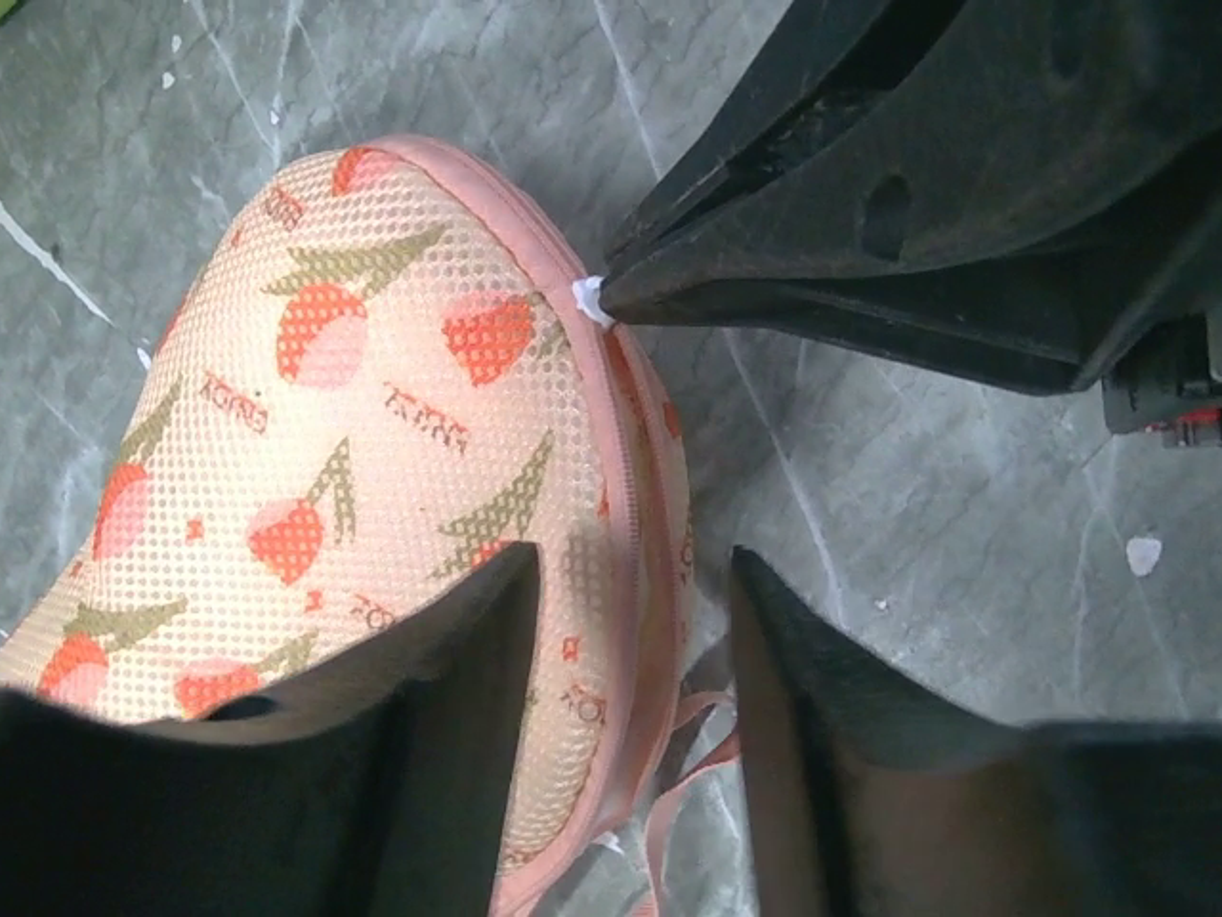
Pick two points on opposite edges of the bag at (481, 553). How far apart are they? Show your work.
Physical size ≈ 14.1 cm
Endpoints: (149, 376), (678, 658)
Apparent size = sqrt((678 - 149)^2 + (658 - 376)^2) = 599 px
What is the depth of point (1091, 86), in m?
0.052
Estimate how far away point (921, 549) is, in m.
0.225
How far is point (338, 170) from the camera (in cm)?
17.8
